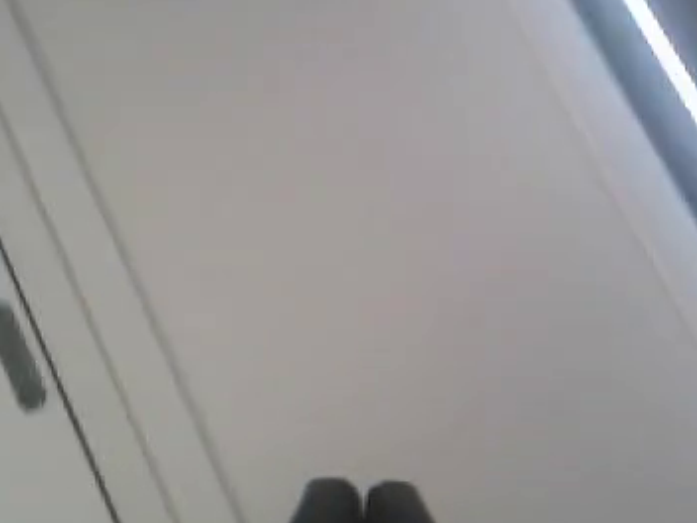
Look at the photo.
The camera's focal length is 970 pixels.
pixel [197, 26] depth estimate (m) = 1.116
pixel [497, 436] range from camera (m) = 0.991
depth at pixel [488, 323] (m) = 1.018
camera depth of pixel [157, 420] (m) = 1.029
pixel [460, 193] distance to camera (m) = 1.061
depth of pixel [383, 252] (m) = 1.055
